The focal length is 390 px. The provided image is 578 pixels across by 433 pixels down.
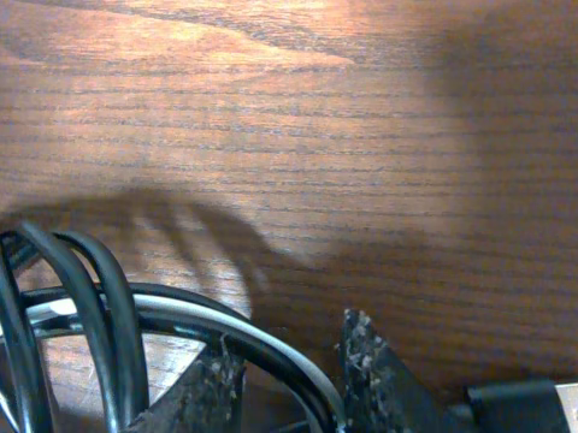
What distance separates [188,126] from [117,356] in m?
0.067

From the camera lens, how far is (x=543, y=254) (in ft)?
0.311

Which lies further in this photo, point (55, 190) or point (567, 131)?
point (55, 190)

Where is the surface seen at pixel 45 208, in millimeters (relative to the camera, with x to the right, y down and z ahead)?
(-76, -2, 121)

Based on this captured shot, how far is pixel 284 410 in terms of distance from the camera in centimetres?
9.9

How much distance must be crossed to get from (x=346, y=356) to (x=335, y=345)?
0.020 metres

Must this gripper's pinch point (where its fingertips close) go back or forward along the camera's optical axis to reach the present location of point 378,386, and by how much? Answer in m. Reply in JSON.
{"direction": "back", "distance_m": 0.029}

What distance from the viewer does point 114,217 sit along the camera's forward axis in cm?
11.6

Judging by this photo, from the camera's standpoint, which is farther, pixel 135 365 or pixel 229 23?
pixel 229 23

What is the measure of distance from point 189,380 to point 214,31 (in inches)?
3.93

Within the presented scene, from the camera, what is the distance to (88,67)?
12.5cm

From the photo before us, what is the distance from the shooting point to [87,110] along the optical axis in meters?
0.123

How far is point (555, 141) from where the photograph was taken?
0.322ft

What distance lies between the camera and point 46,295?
9.5cm

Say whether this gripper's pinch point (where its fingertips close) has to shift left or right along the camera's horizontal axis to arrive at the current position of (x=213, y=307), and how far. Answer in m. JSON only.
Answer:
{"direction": "left", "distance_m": 0.017}

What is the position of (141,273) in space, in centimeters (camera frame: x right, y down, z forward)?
(-4.3, 1.6, 11.2)

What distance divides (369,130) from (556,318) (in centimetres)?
6.5

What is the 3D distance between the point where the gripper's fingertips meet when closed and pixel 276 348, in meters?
0.006

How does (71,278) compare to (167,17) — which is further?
(167,17)

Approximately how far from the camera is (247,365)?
0.101 m

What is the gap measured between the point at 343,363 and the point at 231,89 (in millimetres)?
81

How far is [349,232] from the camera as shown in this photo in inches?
4.08

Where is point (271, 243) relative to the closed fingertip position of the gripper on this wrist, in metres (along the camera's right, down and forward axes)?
(-0.004, -0.027, 0.012)

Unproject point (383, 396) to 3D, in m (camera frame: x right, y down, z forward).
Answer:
(0.015, 0.029, 0.063)

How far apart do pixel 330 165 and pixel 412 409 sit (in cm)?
6.4
